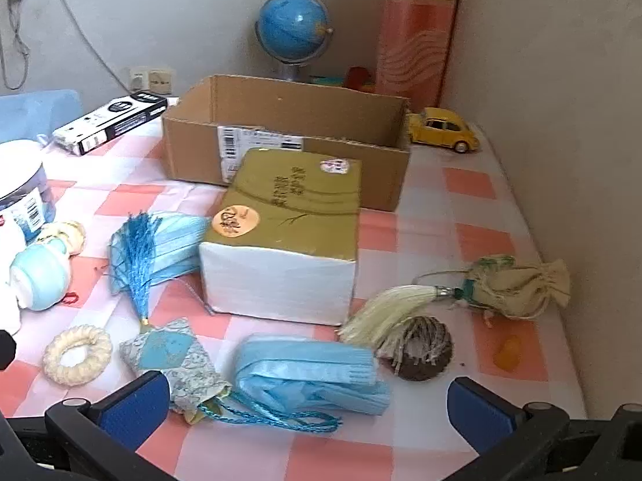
[request] At what distance from the camera does the blue brocade sachet at pixel (177, 356) appear (cm)? Roughly is fine. Answer in JSON.
[reply] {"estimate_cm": 24}
[request] How much is the width of the rough brown fibre ball at pixel (421, 350) (cm)? Roughly is fine. Answer in JSON.
[reply] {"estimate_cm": 4}
[request] Give me the range from the camera to the cream tassel at pixel (386, 315). Report lengths in cm. Roughly is fine. Answer in JSON.
[reply] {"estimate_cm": 29}
[request] Compare the desk at pixel (470, 240) with the white-lidded plastic tub at pixel (0, 199): which one is closer to the camera? Answer in JSON.
[reply] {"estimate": "white-lidded plastic tub"}
